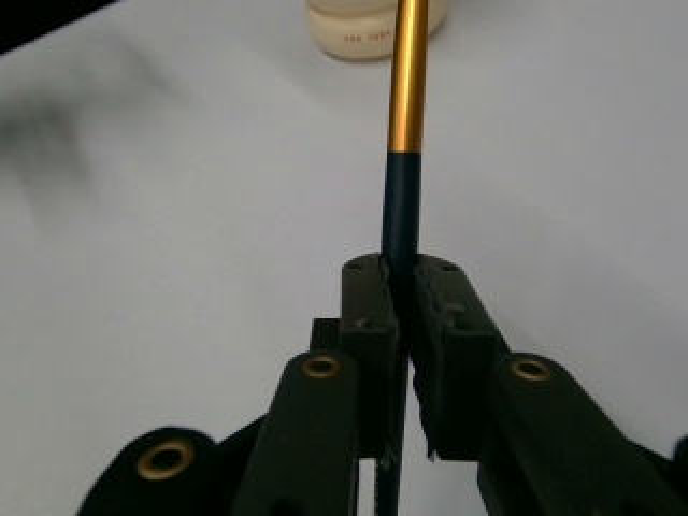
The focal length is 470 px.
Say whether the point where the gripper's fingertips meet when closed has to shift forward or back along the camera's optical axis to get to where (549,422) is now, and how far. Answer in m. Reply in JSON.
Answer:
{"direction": "back", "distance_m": 0.059}

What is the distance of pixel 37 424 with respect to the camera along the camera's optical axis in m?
0.215

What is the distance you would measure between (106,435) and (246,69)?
10.62 inches

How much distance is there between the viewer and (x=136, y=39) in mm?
431

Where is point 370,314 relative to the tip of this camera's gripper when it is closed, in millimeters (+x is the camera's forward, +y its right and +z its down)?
(-41, -7, 2)

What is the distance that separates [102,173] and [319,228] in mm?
174

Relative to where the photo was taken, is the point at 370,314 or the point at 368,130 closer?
the point at 370,314

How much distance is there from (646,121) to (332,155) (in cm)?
16.9

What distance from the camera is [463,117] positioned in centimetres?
27.2

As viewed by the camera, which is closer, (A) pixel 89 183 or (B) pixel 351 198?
(B) pixel 351 198

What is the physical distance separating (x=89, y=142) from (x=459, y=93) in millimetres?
265

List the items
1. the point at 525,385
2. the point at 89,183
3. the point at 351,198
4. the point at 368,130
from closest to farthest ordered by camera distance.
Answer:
the point at 525,385 → the point at 351,198 → the point at 368,130 → the point at 89,183

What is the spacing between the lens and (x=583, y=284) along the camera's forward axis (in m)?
0.194

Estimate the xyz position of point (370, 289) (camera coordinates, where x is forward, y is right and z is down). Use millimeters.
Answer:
(79, 5, 5)

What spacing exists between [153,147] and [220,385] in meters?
0.193

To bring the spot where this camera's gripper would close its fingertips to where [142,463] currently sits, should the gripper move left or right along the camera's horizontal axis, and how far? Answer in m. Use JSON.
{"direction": "left", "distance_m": 0.032}

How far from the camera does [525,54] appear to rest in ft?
0.960

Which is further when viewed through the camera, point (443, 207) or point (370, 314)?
point (443, 207)

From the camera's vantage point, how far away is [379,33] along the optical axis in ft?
0.996

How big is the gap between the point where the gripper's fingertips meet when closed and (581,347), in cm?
10.9

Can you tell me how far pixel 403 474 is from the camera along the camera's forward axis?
0.168m

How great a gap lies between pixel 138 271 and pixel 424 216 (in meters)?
0.157

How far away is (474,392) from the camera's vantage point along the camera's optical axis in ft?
0.227

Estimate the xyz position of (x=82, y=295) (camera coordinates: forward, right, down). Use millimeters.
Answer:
(255, -142, 20)

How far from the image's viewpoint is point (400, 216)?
86mm

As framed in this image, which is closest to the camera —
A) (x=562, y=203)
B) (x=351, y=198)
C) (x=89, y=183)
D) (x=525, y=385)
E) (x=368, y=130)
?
(x=525, y=385)

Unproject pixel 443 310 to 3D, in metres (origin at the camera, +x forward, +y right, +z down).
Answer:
(0.072, 0.015, 0.008)
